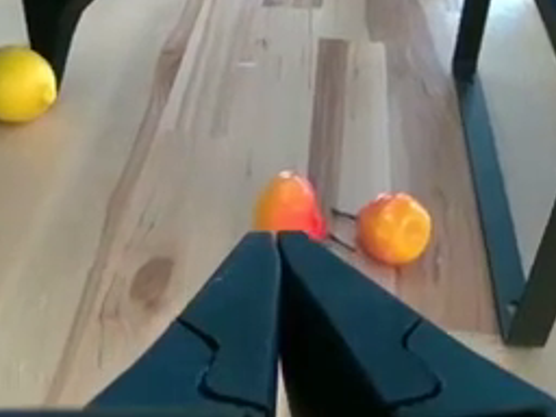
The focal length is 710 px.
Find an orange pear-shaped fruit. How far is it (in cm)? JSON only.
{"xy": [287, 211], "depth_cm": 32.3}
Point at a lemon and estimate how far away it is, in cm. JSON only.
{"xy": [18, 92], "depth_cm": 39.2}
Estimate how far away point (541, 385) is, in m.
0.28
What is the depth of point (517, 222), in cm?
34.4
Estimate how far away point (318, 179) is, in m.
0.37
